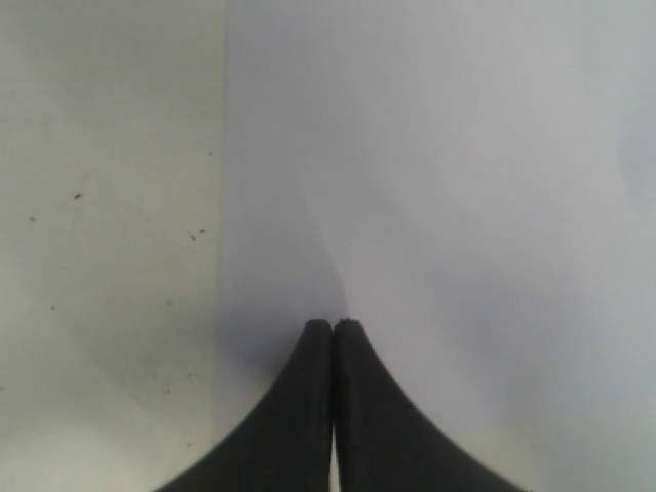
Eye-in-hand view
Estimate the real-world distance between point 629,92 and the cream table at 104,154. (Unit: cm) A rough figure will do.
It's about 16 centimeters.
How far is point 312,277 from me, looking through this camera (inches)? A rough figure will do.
About 5 inches from the camera.
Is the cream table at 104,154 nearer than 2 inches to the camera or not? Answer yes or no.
No
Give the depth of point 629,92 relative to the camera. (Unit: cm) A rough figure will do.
The depth is 16 centimeters.
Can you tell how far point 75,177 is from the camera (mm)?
Point 75,177 sits about 102 millimeters away.
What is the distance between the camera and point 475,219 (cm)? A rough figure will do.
It's 14 centimeters away.
